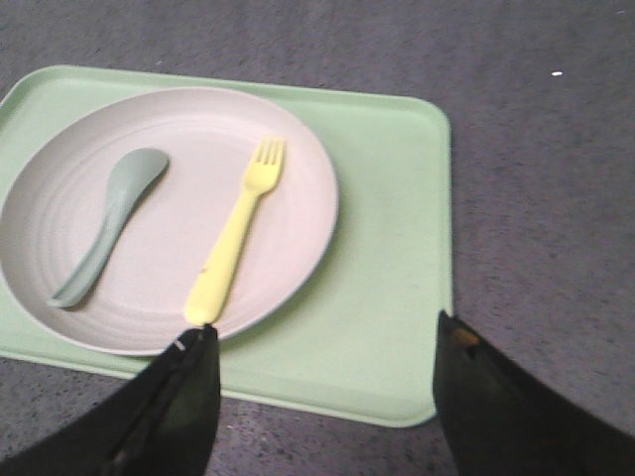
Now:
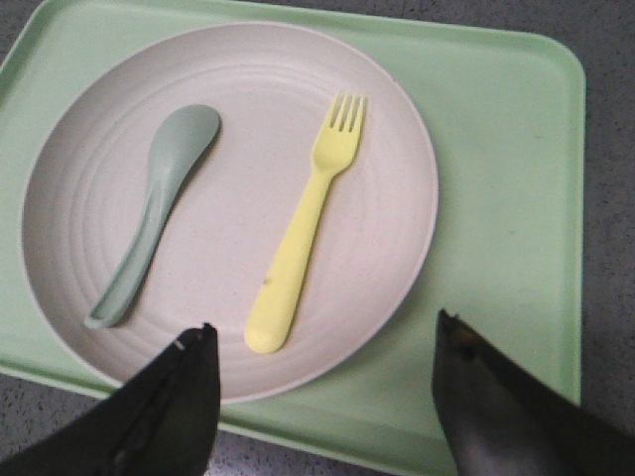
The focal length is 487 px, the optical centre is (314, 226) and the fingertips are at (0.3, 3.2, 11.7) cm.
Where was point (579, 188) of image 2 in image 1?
[448, 203]
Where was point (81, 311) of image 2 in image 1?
[44, 297]
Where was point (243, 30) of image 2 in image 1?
[189, 93]
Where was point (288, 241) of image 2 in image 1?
[222, 241]
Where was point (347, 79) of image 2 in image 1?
[271, 129]
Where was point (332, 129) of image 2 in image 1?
[259, 163]
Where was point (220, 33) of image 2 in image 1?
[170, 95]
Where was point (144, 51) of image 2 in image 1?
[107, 107]
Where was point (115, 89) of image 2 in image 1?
[81, 136]
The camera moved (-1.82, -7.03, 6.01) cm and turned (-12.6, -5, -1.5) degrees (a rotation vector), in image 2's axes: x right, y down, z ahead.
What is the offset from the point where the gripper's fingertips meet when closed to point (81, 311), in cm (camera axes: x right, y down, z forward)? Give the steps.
In image 1: (44, 297)
Lens distortion: small
With the camera's turn undone = (44, 297) rotated by (12.6, 5, 1.5) degrees = (98, 182)
Parallax in y = 182 - 311 = -129 px
Pixels from centre = 182 - 226 = -44 px
Depth = (focal length * move down - pixels from centre * move ahead) / parallax = (487 * (-7.03) - (-44) * 6.01) / (-129) = (-3423.61 - (-264.44)) / (-129) = -3159.17 / (-129) = 24.5 cm
Right of the camera = (x - centre x) * depth / focal length = (81 - 314) * 24.5 / 487 = -11.7 cm
Down from the camera = (y - centre y) * depth / focal length = (311 - 226) * 24.5 / 487 = 4.3 cm
From the fingertips = (right, down, depth) - fingertips = (-11.7, 4.3, 24.5) - (0.3, 3.2, 11.7) = (-12.0, 1.1, 12.8) cm
Would the fingertips close on that exact spot? no
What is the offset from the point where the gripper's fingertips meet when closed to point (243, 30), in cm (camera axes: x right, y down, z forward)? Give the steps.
In image 1: (189, 93)
Lens distortion: small
With the camera's turn undone = (189, 93) rotated by (12.6, 5, 1.5) degrees = (230, -31)
Parallax in y = -31 - 30 = -61 px
Pixels from centre = -31 - 226 = -257 px
Depth = (focal length * move down - pixels from centre * move ahead) / parallax = (487 * (-7.03) - (-257) * 6.01) / (-61) = (-3423.61 - (-1544.57)) / (-61) = -1879.04 / (-61) = 30.8 cm
Right of the camera = (x - centre x) * depth / focal length = (243 - 314) * 30.8 / 487 = -4.5 cm
Down from the camera = (y - centre y) * depth / focal length = (30 - 226) * 30.8 / 487 = -12.4 cm
From the fingertips = (right, down, depth) - fingertips = (-4.5, -12.4, 30.8) - (0.3, 3.2, 11.7) = (-4.8, -15.6, 19.1) cm
Would the fingertips close on that exact spot? no
